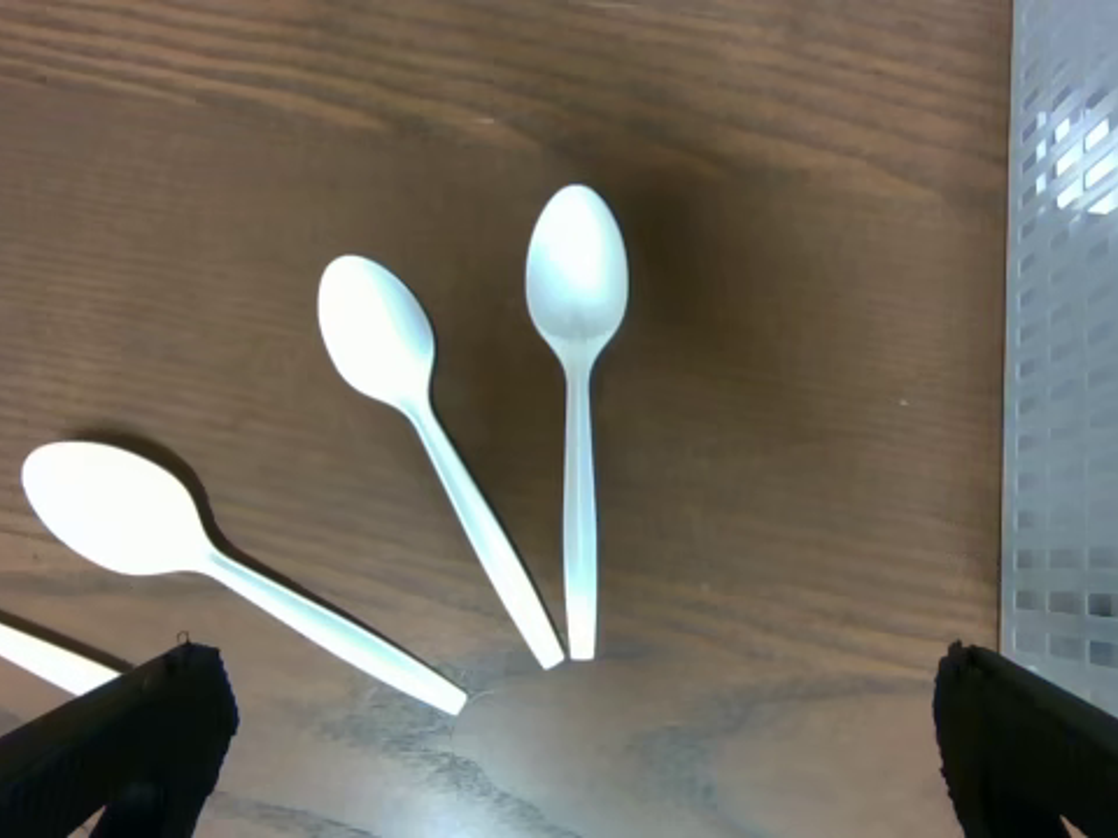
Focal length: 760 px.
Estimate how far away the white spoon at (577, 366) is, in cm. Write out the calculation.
Actual size ~ 16.8 cm
Endpoints: (577, 187), (577, 657)
Apparent size = 657 - 187 = 470 px
Depth = focal length * actual size / apparent size = 760 * 16.8 / 470 = 27.2 cm
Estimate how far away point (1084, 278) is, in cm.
23.3
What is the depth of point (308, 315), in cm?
28.0
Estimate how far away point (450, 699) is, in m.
0.26
